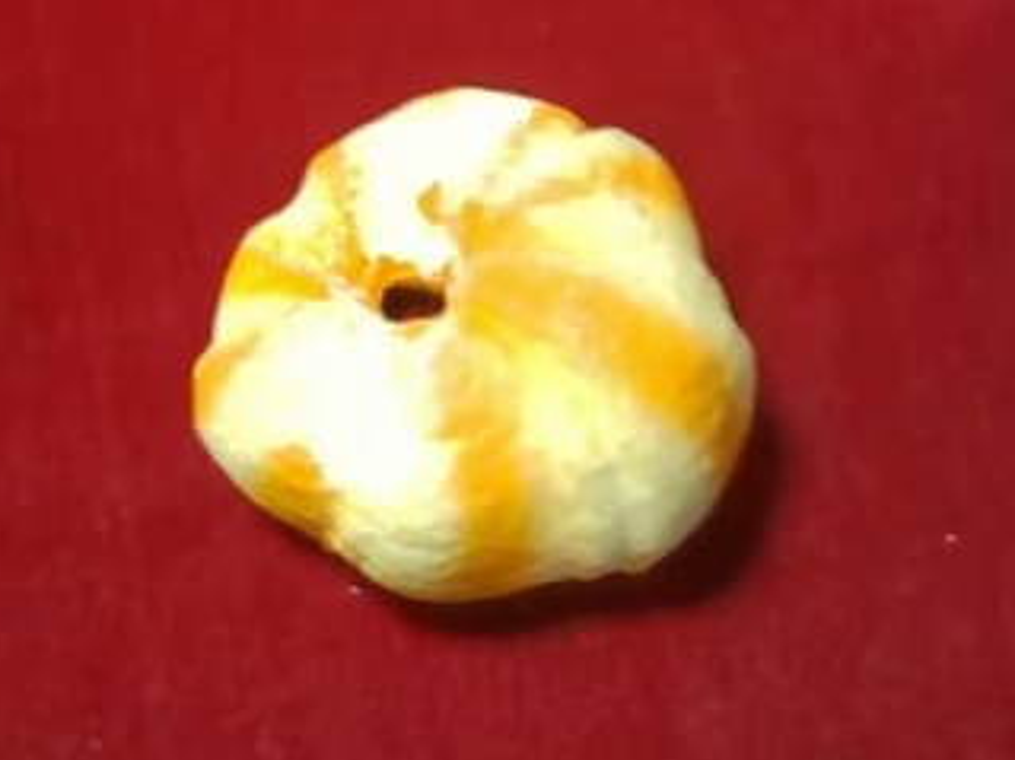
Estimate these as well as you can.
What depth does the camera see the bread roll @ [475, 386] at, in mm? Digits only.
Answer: 345
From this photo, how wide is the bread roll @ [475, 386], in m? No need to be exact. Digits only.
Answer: 0.11
